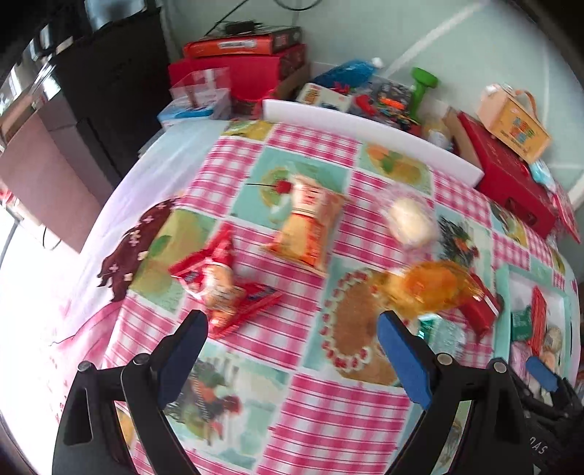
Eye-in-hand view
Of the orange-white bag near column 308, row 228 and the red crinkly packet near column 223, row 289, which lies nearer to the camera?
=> red crinkly packet
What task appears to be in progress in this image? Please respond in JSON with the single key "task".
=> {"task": "handling packaged items on a table with a gripper"}
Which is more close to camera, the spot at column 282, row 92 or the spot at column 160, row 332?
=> spot at column 160, row 332
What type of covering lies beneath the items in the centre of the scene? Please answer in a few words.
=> A patterned, partly checked tablecloth
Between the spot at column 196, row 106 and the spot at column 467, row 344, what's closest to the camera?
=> spot at column 467, row 344
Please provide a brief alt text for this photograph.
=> Black gripper above colourful packets on a table
